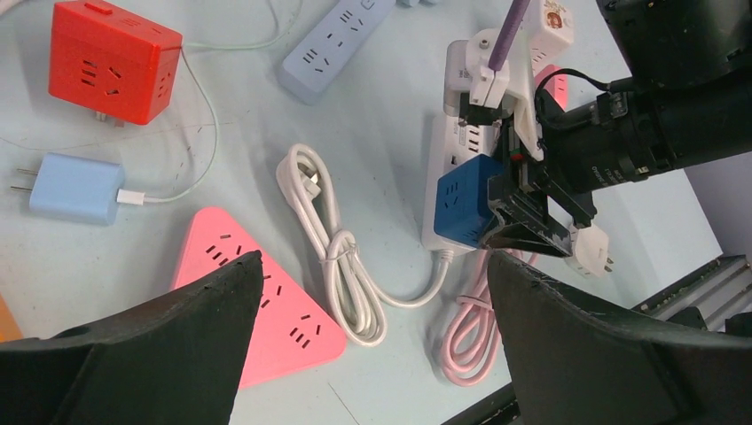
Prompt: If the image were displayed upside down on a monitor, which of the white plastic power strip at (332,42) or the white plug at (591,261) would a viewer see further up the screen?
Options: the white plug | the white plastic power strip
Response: the white plug

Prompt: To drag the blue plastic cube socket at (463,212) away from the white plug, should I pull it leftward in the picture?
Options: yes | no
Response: yes

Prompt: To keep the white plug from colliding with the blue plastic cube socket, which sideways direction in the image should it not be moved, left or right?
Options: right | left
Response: left

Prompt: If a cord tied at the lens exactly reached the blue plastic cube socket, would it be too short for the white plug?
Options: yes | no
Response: yes

